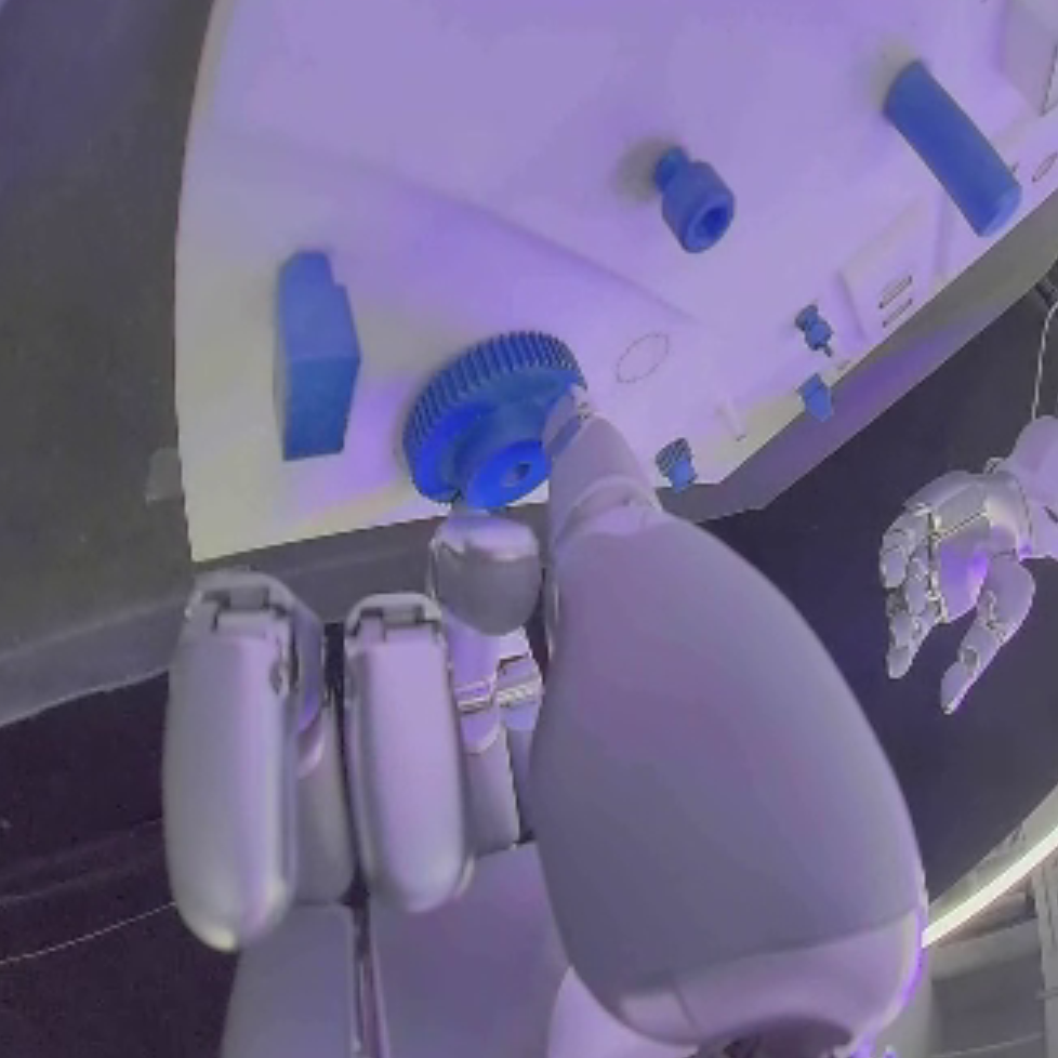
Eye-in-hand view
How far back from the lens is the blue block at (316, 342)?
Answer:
That's 5.6 cm.
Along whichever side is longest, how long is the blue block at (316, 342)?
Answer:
It comes to about 3.0 cm.
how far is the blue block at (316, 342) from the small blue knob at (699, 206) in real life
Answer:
About 7.2 cm.
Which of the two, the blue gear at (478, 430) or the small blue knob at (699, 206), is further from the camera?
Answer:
The farther one is the blue gear.
